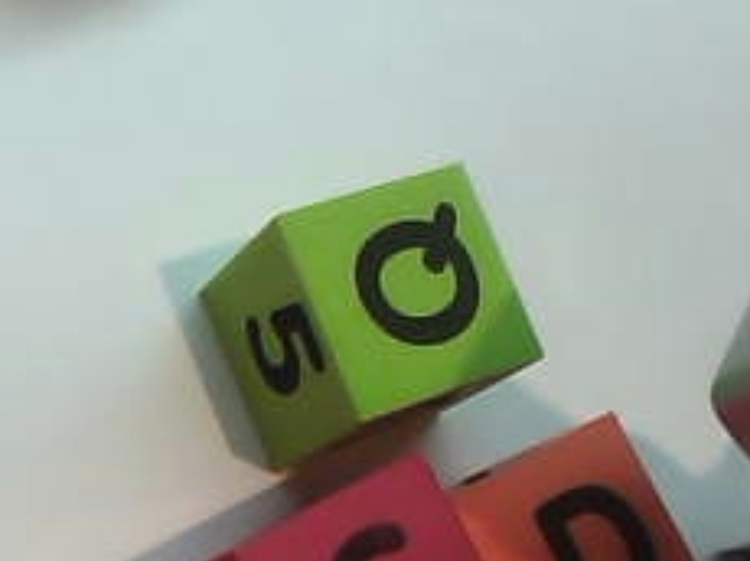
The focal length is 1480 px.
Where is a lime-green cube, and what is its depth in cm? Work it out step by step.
Pixel: (366, 304)
Edges: (232, 364), (496, 251)
Apparent size = √((496 - 232)² + (364 - 251)²) = 287 px
Actual size ≈ 6.8 cm
Distance from the camera = focal length · actual size / apparent size = 1480 · 6.8 / 287 = 35.1 cm
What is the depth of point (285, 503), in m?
0.359
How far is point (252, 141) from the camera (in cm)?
38.4
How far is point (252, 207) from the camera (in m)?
0.379
